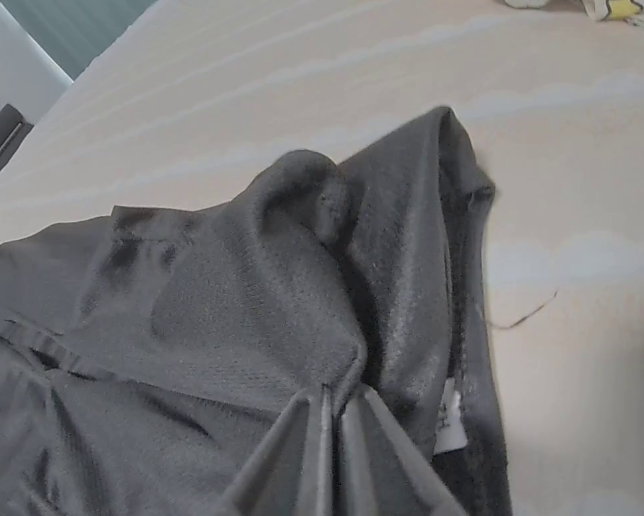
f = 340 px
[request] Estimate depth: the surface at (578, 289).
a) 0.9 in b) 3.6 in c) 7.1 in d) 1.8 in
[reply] b
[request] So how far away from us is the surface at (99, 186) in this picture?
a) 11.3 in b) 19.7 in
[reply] a
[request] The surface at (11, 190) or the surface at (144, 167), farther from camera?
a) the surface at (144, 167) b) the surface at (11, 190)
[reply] b
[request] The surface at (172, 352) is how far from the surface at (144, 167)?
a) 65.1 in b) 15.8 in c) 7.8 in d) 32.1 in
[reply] c
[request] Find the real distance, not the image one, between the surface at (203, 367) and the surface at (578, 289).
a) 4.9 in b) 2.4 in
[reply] a
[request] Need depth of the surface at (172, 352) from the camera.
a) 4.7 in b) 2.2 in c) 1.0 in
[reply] a
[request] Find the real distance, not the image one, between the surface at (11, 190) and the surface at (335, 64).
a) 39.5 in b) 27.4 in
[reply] b
